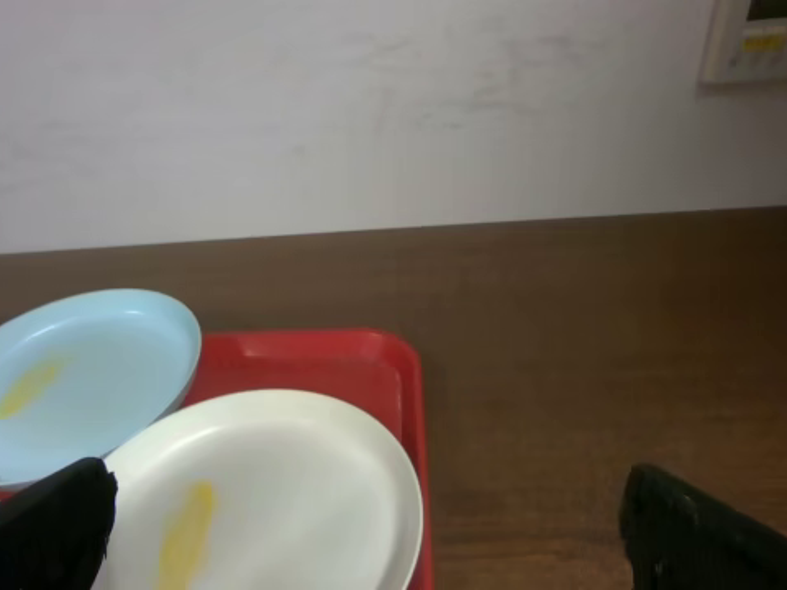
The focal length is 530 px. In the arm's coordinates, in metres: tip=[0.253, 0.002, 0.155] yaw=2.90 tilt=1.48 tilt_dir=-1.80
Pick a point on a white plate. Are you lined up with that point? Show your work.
White plate: pixel (269, 482)
Where the gripper would land if lowered straight down: below the picture
Gap right in the picture: about -0.069 m
Gap up in the picture: about 0.146 m
Picture right, in the arm's axes = (cos(yaw), sin(yaw)) = (cos(2.90), sin(2.90)) = (-0.971, 0.239)
Picture up, in the arm's axes = (-sin(yaw), cos(yaw)) = (-0.239, -0.971)
Move = gap right * picture right + gap up * picture up = -0.069 * (-0.971, 0.239) + 0.146 * (-0.239, -0.971) = (0.032, -0.158) m
Target = tip + move = (0.253, 0.002) + (0.032, -0.158) = (0.285, -0.156) m
Length of the move = sqrt(0.032^2 + (-0.158)^2) = 0.161 m
Lined up (within 0.02 m)? 0.161 >= 0.02, so no
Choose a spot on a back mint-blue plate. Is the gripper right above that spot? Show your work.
Back mint-blue plate: pixel (66, 385)
Where the gripper would land if lowered straight down: below the picture
Gap right in the picture: about -0.233 m
Gap up in the picture: about 0.235 m
Picture right, in the arm's axes = (cos(yaw), sin(yaw)) = (cos(2.90), sin(2.90)) = (-0.971, 0.239)
Picture up, in the arm's axes = (-sin(yaw), cos(yaw)) = (-0.239, -0.971)
Move = gap right * picture right + gap up * picture up = -0.233 * (-0.971, 0.239) + 0.235 * (-0.239, -0.971) = (0.170, -0.284) m
Target = tip + move = (0.253, 0.002) + (0.170, -0.284) = (0.423, -0.282) m
Length of the move = sqrt(0.170^2 + (-0.284)^2) = 0.331 m
Lined up (within 0.02 m)? 0.331 >= 0.02, so no
